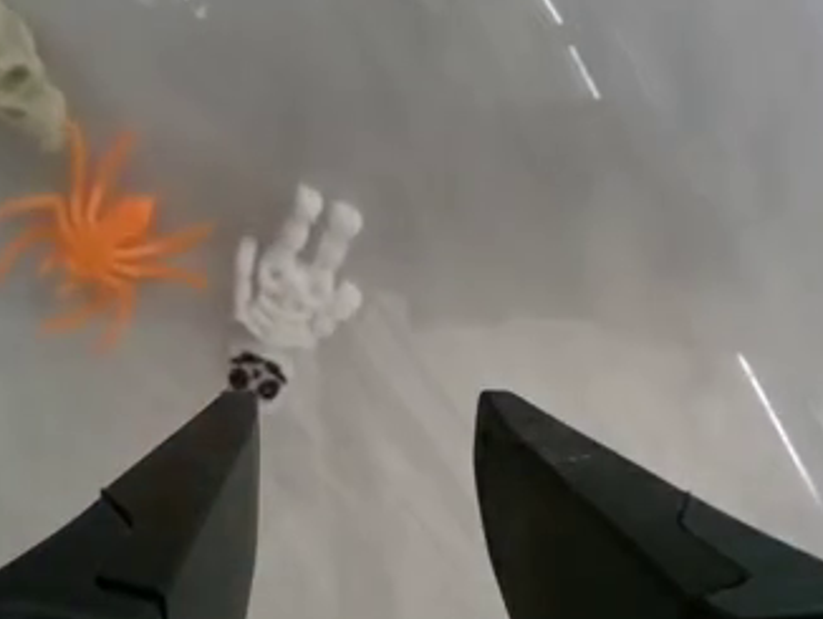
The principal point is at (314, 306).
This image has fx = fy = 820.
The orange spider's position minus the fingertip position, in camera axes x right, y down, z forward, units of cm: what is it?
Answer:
[-4.4, -3.0, 2.4]
